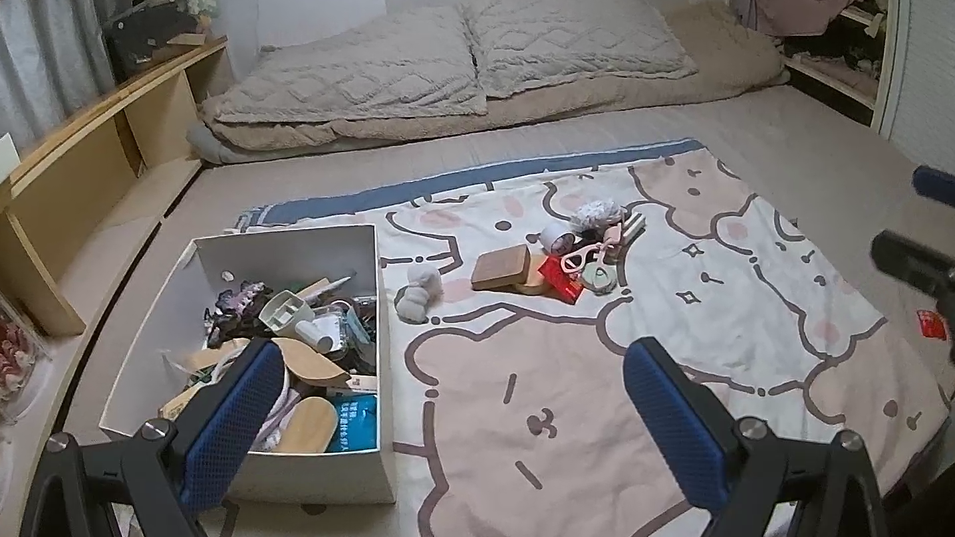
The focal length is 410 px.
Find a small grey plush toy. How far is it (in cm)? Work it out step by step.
Position in the image: (422, 290)
Edge pixels: (408, 322), (431, 265)
Span in pixels = sqrt((431 - 408)^2 + (322 - 265)^2) = 61 px
Real span ≈ 7.7 cm
Distance = focal length * real span / span in pixels = 410 * 7.7 / 61 = 51.8 cm
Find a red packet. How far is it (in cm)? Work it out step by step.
Position in the image: (566, 287)
Edge pixels: (545, 260), (577, 298)
Span in pixels = sqrt((577 - 545)^2 + (298 - 260)^2) = 50 px
Real span ≈ 6.4 cm
Distance = focal length * real span / span in pixels = 410 * 6.4 / 50 = 52.5 cm
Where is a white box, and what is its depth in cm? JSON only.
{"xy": [293, 257], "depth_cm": 50.3}
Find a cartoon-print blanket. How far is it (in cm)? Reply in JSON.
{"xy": [541, 512], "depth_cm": 27.8}
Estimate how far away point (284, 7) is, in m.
1.114
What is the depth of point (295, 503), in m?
0.294
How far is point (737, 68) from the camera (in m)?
1.013
